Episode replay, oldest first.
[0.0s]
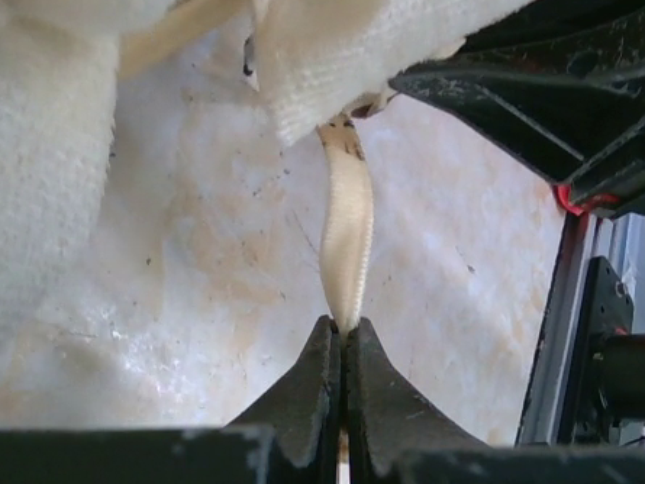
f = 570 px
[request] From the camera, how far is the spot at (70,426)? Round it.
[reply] That's 17cm.
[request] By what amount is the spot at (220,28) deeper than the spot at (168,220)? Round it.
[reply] 3cm behind.
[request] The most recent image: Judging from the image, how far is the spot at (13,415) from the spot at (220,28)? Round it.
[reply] I'd say 16cm.
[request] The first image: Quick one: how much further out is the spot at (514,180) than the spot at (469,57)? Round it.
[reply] My estimate is 20cm.
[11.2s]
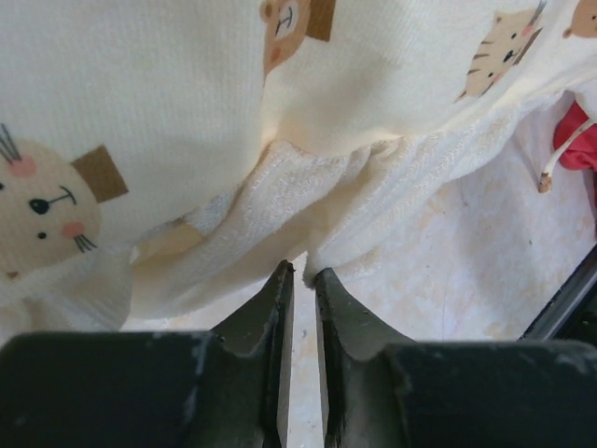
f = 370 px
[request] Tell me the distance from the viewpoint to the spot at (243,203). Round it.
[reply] Looks like 11cm.
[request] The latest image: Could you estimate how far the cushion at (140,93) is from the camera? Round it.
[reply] Approximately 6cm.
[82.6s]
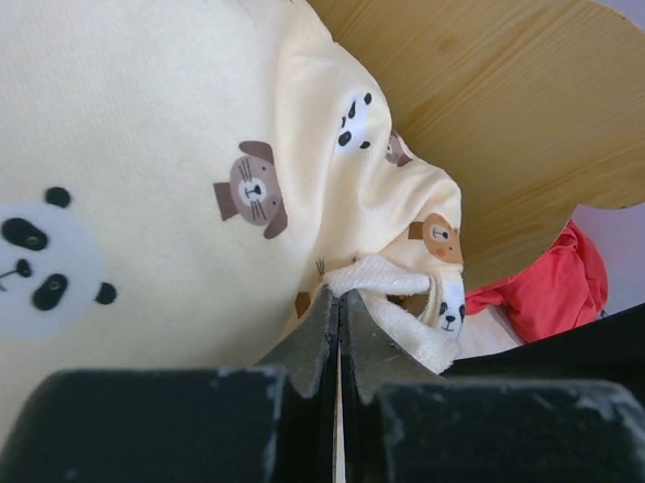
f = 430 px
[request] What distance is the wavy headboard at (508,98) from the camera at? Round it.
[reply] It's roughly 24cm from the lens.
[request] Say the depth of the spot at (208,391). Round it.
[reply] Maybe 3cm.
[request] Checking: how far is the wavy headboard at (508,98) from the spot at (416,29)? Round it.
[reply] I get 7cm.
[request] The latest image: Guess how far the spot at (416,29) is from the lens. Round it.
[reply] Roughly 26cm.
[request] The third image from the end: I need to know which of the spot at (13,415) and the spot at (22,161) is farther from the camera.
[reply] The farther one is the spot at (13,415).
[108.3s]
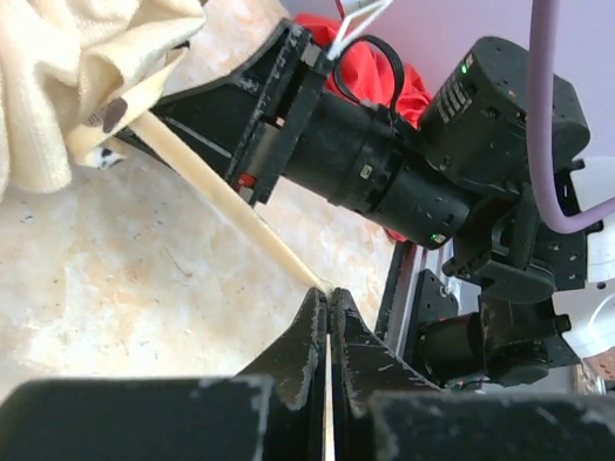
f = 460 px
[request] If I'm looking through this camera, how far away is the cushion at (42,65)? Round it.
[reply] It's 18cm away.
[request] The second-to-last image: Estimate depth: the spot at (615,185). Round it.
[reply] Estimated at 21cm.
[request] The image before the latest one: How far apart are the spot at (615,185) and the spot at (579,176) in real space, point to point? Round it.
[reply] Roughly 2cm.
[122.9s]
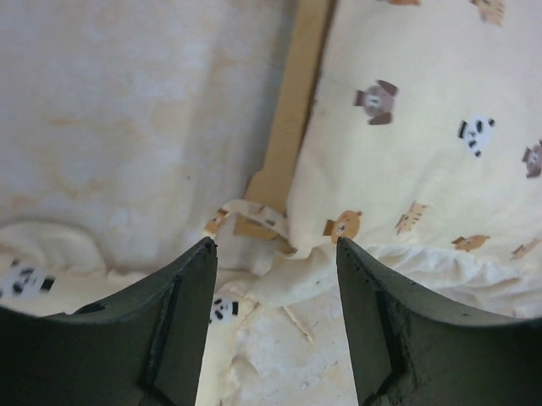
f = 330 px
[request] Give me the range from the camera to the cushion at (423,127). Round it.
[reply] About 22cm.
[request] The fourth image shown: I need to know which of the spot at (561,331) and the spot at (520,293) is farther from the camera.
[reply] It's the spot at (561,331).
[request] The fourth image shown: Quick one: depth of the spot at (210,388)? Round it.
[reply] It's roughly 3cm from the lens.
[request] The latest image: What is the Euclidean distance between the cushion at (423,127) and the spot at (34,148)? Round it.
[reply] Approximately 30cm.
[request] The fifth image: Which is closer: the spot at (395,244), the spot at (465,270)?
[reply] I'd say the spot at (395,244).
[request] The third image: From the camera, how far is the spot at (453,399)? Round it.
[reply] It's roughly 3cm from the lens.
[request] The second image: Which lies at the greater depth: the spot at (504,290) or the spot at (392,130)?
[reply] Looks like the spot at (504,290).
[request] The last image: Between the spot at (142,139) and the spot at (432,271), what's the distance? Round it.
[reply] ~30cm
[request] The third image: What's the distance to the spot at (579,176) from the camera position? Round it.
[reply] Around 23cm.
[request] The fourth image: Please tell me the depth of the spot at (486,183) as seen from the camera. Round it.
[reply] It's about 23cm away.
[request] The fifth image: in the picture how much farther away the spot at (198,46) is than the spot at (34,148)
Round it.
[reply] Around 6cm, I think.
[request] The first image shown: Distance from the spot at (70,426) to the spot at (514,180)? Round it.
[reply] roughly 32cm
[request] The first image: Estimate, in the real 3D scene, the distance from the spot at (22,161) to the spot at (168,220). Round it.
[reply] Just about 13cm.
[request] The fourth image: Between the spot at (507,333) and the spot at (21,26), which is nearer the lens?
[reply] The spot at (21,26) is closest.
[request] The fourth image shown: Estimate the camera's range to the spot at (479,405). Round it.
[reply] Its depth is about 3cm.
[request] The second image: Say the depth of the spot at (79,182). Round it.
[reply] Roughly 7cm.
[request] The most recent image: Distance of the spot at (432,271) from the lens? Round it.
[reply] About 31cm.
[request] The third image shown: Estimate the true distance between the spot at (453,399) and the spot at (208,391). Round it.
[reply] 2cm or so.
